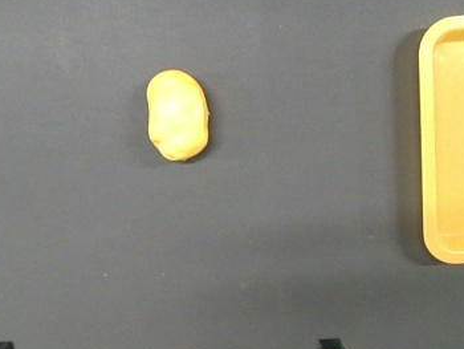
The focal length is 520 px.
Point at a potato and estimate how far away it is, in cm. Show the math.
Location: (176, 101)
Edges: (176, 69), (180, 159)
Size in the image = √((180 − 176)² + (159 − 69)²) = 90 px
Physical size ≈ 9.2 cm
Depth = focal length × physical size ÷ size in the image = 520 × 9.2 ÷ 90 = 53.2 cm
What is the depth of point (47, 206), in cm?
58.2
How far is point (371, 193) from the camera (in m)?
0.577
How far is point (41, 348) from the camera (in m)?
0.607
